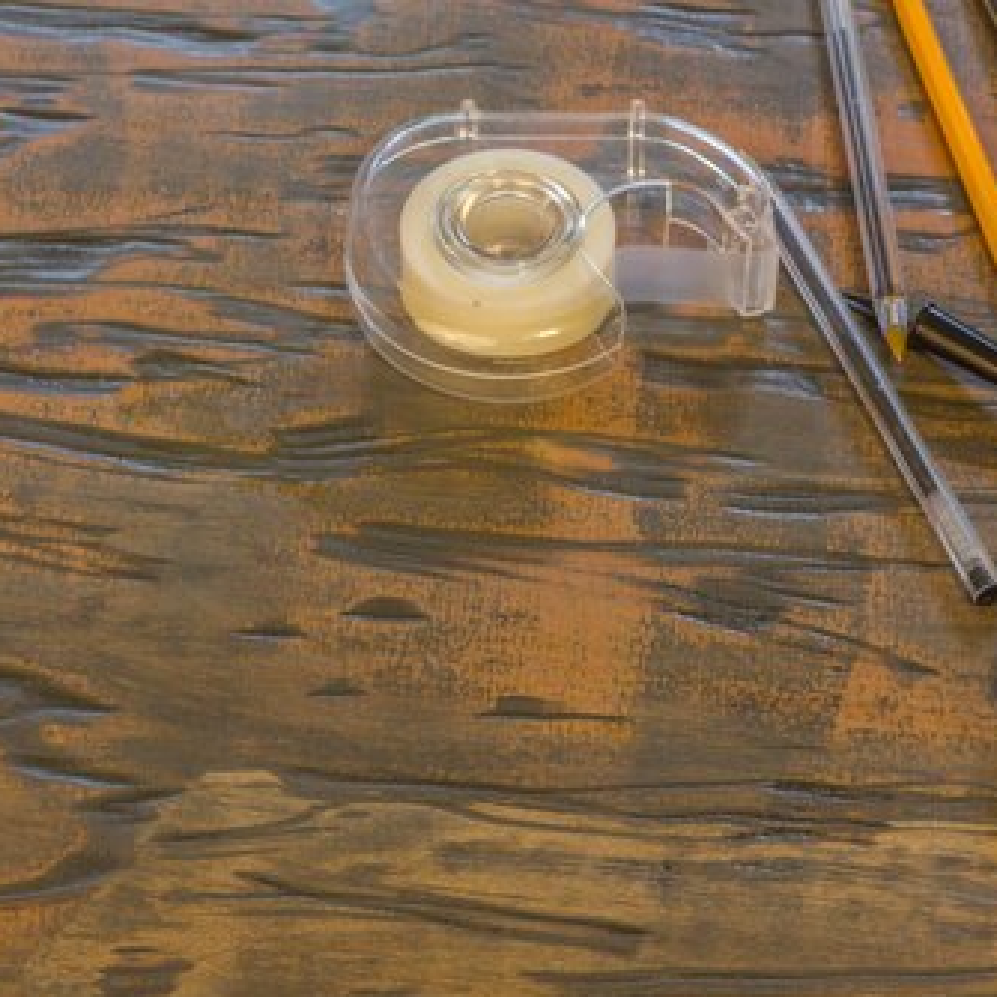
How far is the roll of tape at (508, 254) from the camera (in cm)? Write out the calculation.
Edges: (398, 252), (616, 252)
Real size ~ 7.4 cm
Size in pixels = 616 - 398 = 218 px
Focal length ~ 1980 px
Distance = focal length * real size / size in pixels = 1980 * 7.4 / 218 = 67.2 cm
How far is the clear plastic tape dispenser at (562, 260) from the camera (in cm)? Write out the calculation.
Edges: (342, 252), (778, 252)
Real size ~ 15.0 cm
Size in pixels = 778 - 342 = 436 px
Distance = focal length * real size / size in pixels = 1980 * 15.0 / 436 = 68.1 cm
